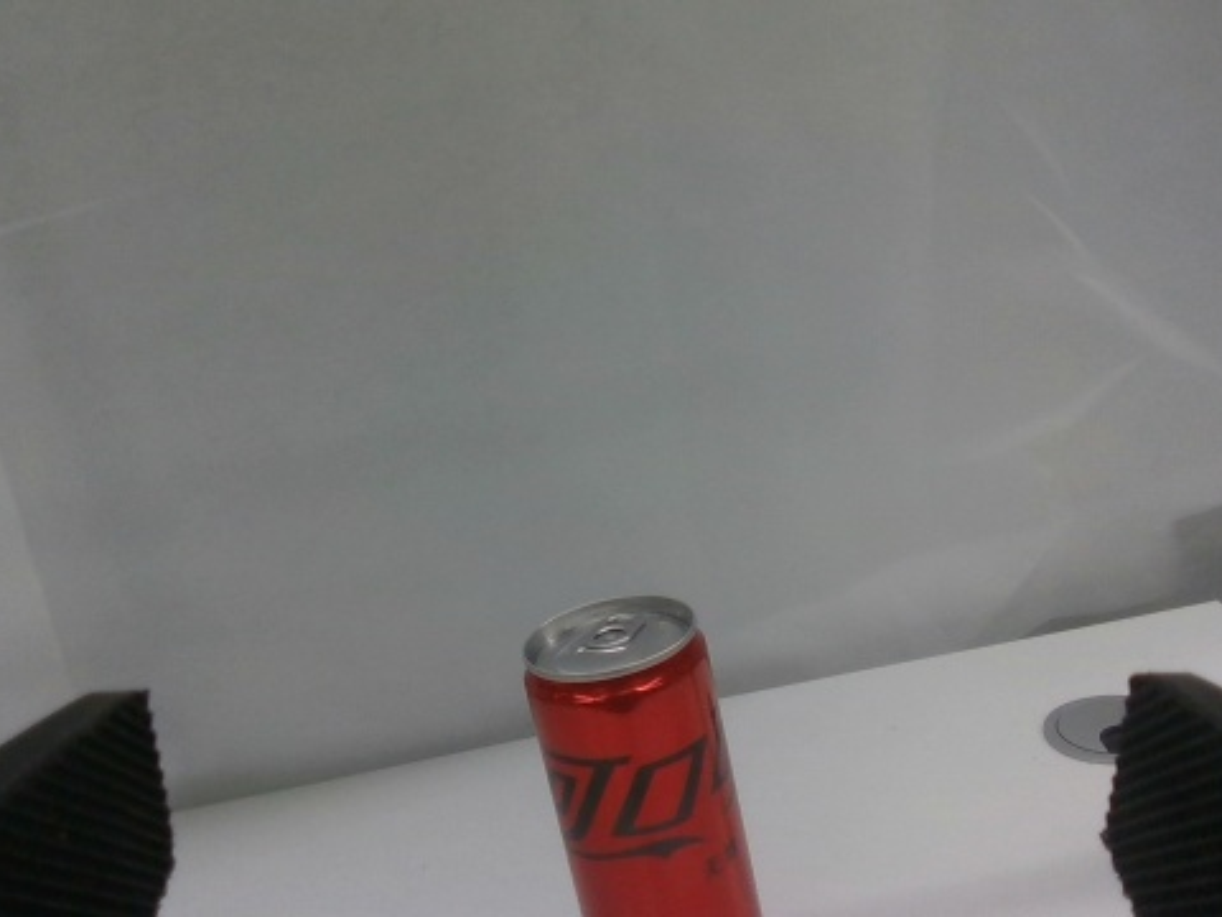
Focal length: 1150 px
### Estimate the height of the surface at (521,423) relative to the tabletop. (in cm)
17 cm

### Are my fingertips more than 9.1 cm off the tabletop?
Yep

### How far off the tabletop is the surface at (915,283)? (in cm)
19 cm

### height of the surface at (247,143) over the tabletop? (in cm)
33 cm

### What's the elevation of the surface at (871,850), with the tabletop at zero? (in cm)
0 cm

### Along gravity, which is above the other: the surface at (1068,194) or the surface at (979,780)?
The surface at (1068,194)

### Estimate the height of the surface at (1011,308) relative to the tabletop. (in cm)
17 cm

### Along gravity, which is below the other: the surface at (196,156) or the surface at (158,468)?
The surface at (158,468)

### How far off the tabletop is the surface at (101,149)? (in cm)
34 cm

